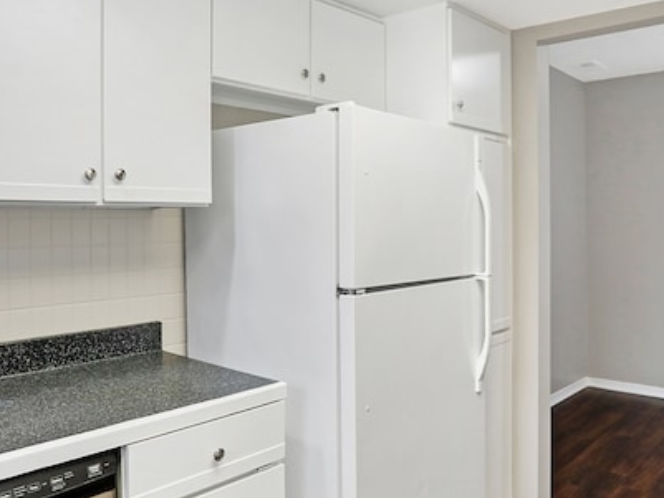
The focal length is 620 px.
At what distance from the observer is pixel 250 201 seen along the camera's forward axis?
203cm

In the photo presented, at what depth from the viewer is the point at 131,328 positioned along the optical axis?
7.01 feet

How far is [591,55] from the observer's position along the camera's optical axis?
4146 mm

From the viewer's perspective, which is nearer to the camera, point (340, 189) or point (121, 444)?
point (121, 444)

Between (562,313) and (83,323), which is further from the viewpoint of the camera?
(562,313)

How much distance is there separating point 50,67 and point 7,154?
0.26 metres

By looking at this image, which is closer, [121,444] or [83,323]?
[121,444]

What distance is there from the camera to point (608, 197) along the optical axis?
4989 millimetres

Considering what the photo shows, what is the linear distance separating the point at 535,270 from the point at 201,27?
1776 millimetres

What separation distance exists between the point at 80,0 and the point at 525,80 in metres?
1.93

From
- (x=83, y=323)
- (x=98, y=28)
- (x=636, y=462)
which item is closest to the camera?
(x=98, y=28)

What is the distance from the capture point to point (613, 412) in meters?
4.49

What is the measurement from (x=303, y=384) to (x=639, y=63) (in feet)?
12.6

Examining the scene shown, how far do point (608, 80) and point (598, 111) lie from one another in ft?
0.85

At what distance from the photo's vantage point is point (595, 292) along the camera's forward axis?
5.10 metres

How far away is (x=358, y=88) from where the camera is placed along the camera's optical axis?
2434mm

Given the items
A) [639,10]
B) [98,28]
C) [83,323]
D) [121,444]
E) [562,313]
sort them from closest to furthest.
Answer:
[121,444] → [98,28] → [83,323] → [639,10] → [562,313]

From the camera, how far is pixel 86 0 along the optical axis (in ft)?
5.43

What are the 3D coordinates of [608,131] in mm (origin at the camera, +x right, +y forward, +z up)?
(2261, 4944, 961)

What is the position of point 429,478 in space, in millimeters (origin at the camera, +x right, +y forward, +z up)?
(326, 2062, -765)

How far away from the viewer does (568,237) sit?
4.83 meters

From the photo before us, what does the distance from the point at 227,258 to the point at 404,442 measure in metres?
0.84

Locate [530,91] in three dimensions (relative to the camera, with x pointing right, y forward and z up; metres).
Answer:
(0.91, 2.77, 0.72)
